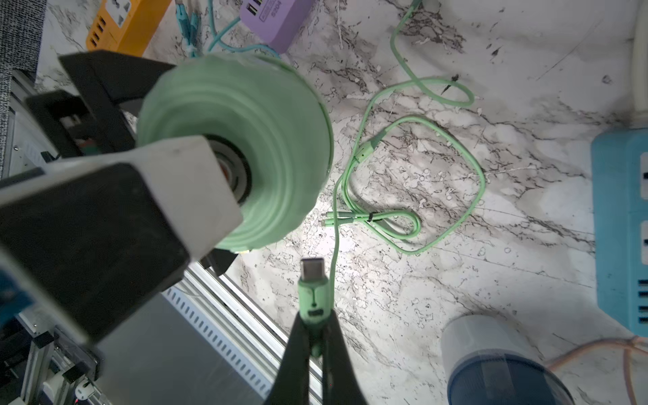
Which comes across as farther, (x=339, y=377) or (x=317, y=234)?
(x=317, y=234)

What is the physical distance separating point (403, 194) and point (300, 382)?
0.222 m

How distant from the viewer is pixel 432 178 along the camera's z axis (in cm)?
24.0

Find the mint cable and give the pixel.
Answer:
(455,158)

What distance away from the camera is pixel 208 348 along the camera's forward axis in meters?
0.395

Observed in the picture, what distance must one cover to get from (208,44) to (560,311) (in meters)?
0.483

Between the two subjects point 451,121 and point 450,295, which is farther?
point 450,295

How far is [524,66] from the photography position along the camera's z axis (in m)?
0.201

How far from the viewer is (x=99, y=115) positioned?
99 mm

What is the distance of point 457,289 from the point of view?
9.99 inches

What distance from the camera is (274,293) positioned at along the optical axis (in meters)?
0.331

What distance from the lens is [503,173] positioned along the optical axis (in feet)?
0.724

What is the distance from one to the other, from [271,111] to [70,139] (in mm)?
93

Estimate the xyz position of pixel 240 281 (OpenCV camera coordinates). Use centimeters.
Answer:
(-11.5, 12.1, 34.6)

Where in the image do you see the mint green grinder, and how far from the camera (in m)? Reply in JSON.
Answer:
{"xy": [245, 150], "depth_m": 0.086}

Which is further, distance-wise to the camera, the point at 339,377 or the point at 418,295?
the point at 418,295

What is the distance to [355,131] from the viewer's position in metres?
0.255

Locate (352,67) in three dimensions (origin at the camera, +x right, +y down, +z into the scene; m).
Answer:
(0.040, -0.129, 0.243)

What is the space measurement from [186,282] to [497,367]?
414mm
